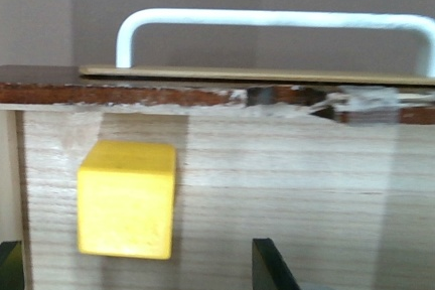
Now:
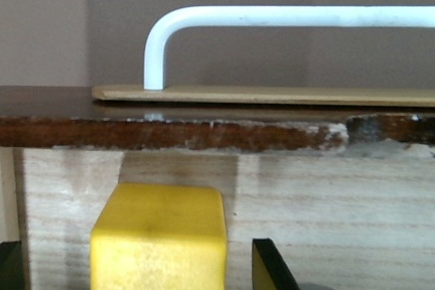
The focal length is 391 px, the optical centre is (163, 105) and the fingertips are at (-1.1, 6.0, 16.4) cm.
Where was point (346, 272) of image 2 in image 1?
[269, 207]
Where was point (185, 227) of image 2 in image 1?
[146, 166]
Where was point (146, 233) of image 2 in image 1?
[117, 169]
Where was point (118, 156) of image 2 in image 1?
[97, 120]
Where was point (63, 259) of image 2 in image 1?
[54, 200]
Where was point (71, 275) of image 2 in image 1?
[61, 213]
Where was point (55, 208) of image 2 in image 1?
[48, 161]
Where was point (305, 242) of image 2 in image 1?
[238, 185]
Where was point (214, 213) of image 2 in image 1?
[167, 158]
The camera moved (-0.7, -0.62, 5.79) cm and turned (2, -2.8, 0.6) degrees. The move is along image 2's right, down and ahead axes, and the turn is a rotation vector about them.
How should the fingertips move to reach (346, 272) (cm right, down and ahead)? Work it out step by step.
Match in image 1: (269, 207)
Lens distortion: small
Corrected for the turn = (269, 207) rotated by (-2, 2.8, -0.6) degrees = (292, 222)
Shift in x = 292 − 346 = -54 px
Pixels from centre = 292 − 163 = 129 px
Depth = (focal length × move right − pixels from centre × move ahead) ÷ shift = (391 × (-0.7) − 129 × 5.79) ÷ (-54) = (-273.7 − 746.91) ÷ (-54) = -1020.61 ÷ (-54) = 18.9 cm
Right of the camera ≈ 9.0 cm
Down from the camera ≈ 8.2 cm
Offset = (right, down, depth) − fingertips = (9.0, 8.2, 18.9) − (-1.1, 6.0, 16.4) = (10.1, 2.2, 2.5) cm
Would closing now pinch that exact spot? no
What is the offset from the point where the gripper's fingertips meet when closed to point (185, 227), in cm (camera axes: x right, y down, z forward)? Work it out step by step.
Match in image 1: (146, 166)
Lens distortion: small
Corrected for the turn = (146, 166) rotated by (-2, 2.8, -0.6) degrees = (166, 180)
Shift in y = 180 − 227 = -47 px
Pixels from centre = 180 − 105 = 75 px
Depth = (focal length × move down − pixels from centre × move ahead) ÷ shift = (391 × (-0.62) − 75 × 5.79) ÷ (-47) = (-242.42 − 434.25) ÷ (-47) = -676.67 ÷ (-47) = 14.4 cm
Right of the camera = (x − centre x) × depth ÷ focal length = (185 − 163) × 14.4 ÷ 391 = 0.8 cm
Down from the camera = (y − centre y) × depth ÷ focal length = (227 − 105) × 14.4 ÷ 391 = 4.5 cm
Offset = (right, down, depth) − fingertips = (0.8, 4.5, 14.4) − (-1.1, 6.0, 16.4) = (1.9, -1.5, -2.0) cm
Would closing now pinch that exact spot? maybe
